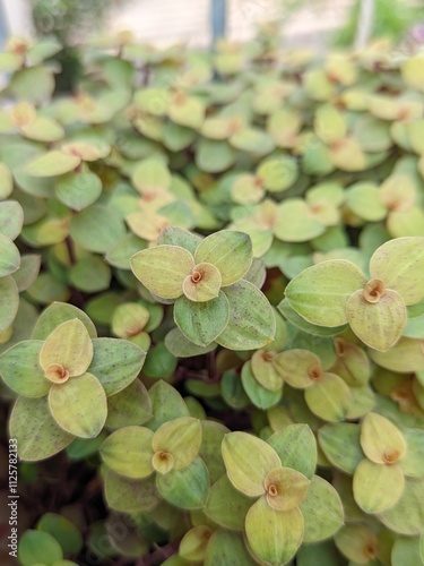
Comparing the spot at pixel (397, 397) and the rosette of leaves at (208, 288), the smaller distance from the camera belongs to the rosette of leaves at (208, 288).
In this photo, of the spot at pixel (285, 237) and the spot at pixel (206, 286), the more distant one is the spot at pixel (285, 237).
Of the green leaf at (325, 291) and the spot at pixel (69, 178), the more remote from the camera is the spot at pixel (69, 178).
The green leaf at (325, 291) and the rosette of leaves at (208, 288) are 0.022 meters apart.
